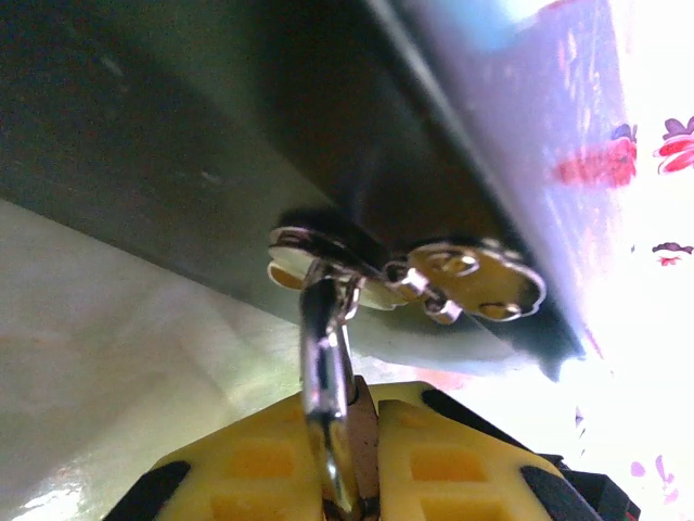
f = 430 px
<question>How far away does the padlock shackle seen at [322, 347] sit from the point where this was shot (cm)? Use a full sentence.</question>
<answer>Along the camera's viewing axis, the padlock shackle seen at [322, 347] is 6.8cm out.</answer>
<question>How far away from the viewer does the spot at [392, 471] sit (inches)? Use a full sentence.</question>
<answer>In this image, the depth of the spot at [392, 471] is roughly 2.5in.</answer>
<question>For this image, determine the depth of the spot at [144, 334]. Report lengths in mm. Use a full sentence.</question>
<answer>The distance from the camera to the spot at [144, 334] is 103mm.</answer>
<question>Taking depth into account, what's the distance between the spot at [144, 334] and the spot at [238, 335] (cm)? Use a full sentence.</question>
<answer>As the crow flies, the spot at [144, 334] to the spot at [238, 335] is 2.8cm.</answer>
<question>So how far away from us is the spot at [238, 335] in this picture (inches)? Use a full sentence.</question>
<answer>The distance between the lens and the spot at [238, 335] is 4.9in.</answer>
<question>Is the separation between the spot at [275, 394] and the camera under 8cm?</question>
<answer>No.</answer>
